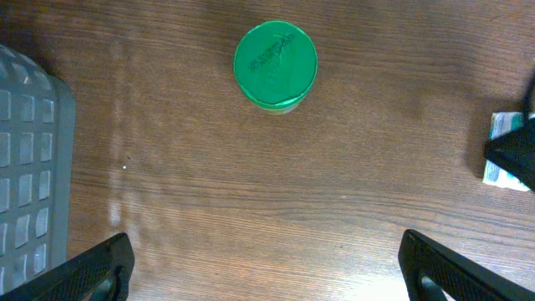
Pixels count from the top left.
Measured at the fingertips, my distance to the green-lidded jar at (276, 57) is 15.7 centimetres.
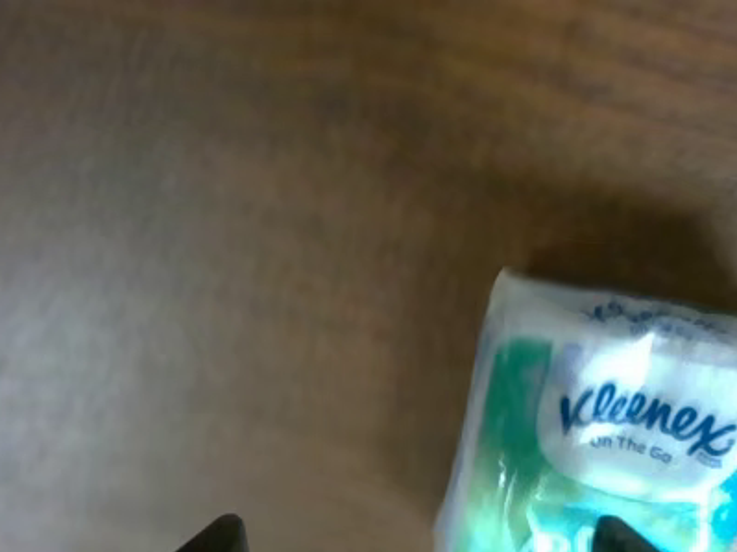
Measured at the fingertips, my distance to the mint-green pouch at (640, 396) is 4.4 centimetres.
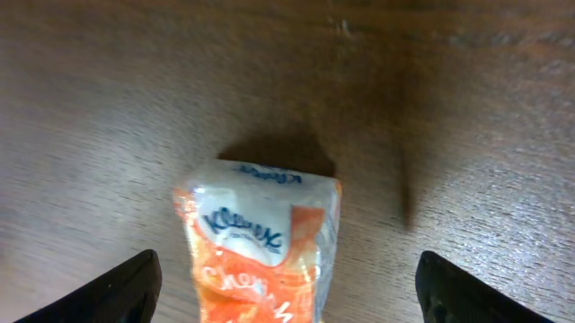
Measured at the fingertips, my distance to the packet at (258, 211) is 2.4 centimetres.
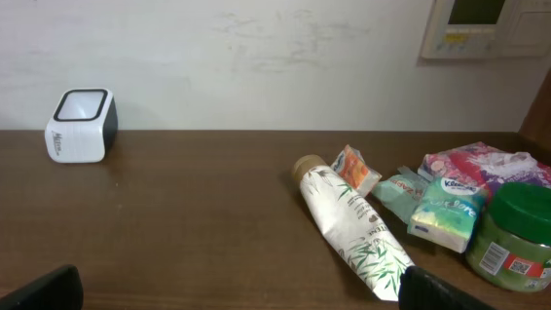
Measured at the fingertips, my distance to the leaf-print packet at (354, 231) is 26.3 centimetres.
